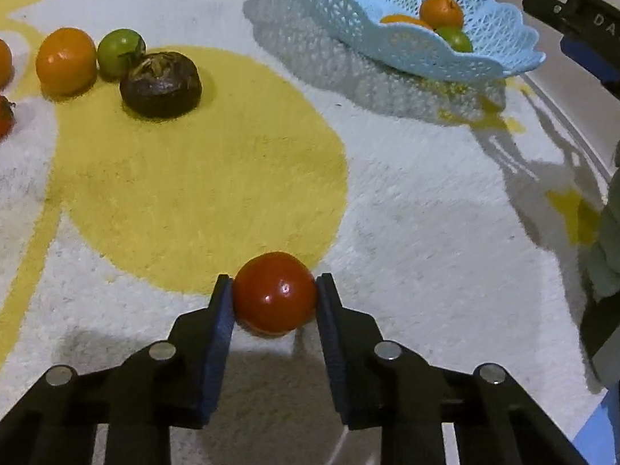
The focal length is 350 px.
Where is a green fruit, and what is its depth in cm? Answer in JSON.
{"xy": [122, 49], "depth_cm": 16.3}
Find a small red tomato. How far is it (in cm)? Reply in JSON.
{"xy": [273, 288], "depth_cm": 11.0}
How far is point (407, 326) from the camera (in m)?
0.125
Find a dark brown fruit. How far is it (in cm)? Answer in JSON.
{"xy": [163, 85], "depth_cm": 15.5}
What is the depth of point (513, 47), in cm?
20.4
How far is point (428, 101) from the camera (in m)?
0.194
